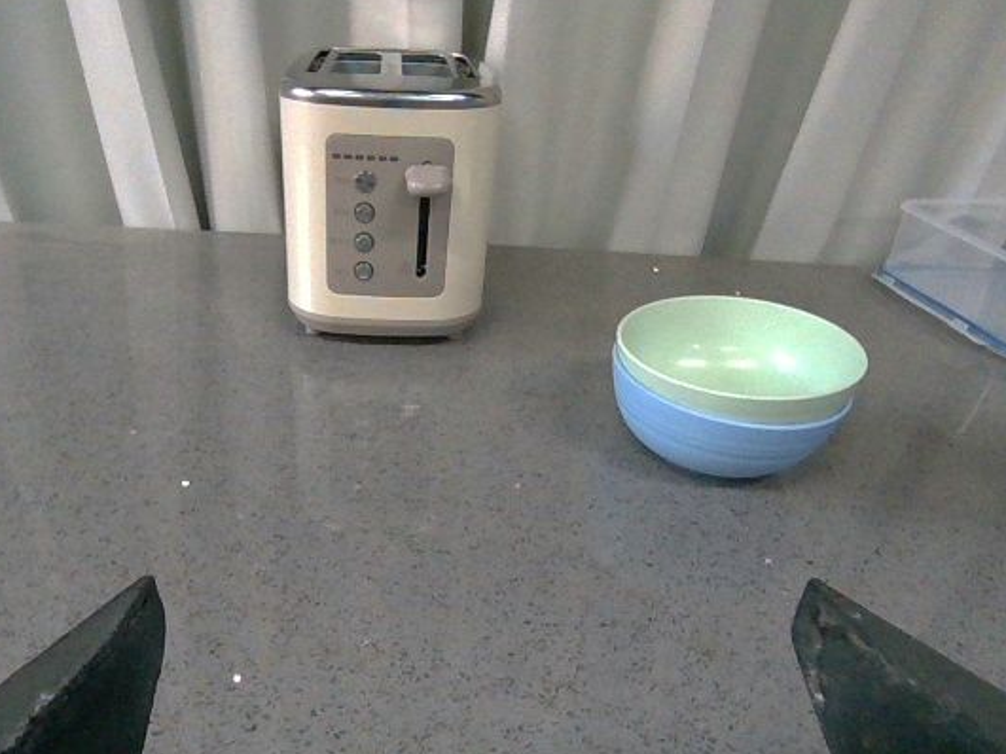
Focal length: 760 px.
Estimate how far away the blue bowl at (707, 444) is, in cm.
40.9
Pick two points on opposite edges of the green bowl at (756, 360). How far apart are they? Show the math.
True size ≈ 13.4 cm
Edge pixels: (616, 338), (859, 378)
Size in the image = √((859 - 616)² + (378 - 338)²) = 246 px
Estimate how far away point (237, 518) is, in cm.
40.6
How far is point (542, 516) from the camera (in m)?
0.415
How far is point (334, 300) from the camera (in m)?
0.558
